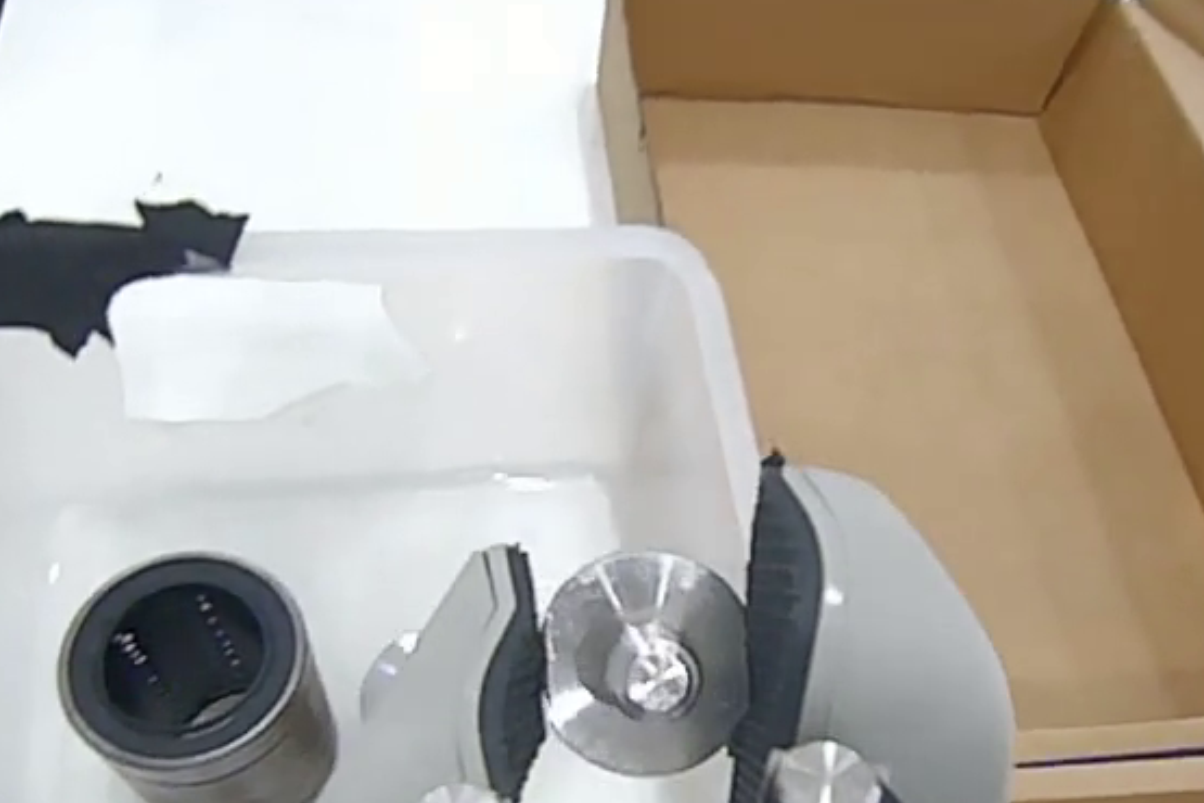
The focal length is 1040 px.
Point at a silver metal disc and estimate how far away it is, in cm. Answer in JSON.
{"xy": [628, 686], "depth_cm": 12.2}
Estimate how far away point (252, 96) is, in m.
0.408
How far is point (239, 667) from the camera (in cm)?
26.7
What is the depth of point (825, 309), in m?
0.398
